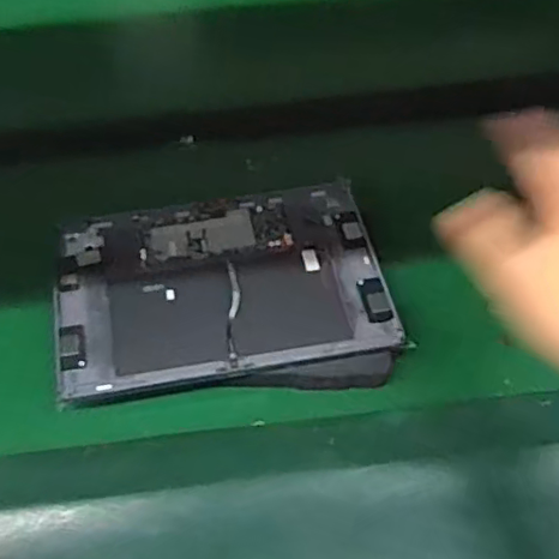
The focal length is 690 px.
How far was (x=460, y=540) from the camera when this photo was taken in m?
0.449

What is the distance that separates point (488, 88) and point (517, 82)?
0.090 ft

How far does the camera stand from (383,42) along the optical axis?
1068 mm

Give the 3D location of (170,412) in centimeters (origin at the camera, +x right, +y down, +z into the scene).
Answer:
(-7.7, 9.4, 48.1)

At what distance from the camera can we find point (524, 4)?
3.380ft

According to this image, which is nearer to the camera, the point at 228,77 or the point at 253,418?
the point at 253,418

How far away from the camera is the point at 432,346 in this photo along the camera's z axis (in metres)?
0.532

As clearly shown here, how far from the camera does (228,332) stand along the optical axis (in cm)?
50.6

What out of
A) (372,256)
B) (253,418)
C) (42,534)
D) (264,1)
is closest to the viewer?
(42,534)

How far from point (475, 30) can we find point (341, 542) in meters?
0.849

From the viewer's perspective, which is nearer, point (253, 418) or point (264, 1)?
point (253, 418)

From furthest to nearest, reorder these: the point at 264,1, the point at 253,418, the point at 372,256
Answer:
the point at 264,1
the point at 372,256
the point at 253,418

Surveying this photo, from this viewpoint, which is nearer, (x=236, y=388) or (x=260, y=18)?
(x=236, y=388)

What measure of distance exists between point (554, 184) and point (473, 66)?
744 mm

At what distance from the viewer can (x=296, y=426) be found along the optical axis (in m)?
0.483

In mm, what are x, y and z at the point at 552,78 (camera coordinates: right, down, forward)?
(269, -199, 718)

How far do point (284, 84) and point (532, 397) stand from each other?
706mm

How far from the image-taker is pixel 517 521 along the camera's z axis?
45.7 centimetres

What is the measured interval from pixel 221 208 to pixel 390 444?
0.755 feet

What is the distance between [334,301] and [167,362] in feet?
0.435

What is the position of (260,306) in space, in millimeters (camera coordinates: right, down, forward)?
(-15, 21, 519)

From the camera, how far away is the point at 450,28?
41.70 inches

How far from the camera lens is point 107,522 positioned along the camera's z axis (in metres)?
0.440
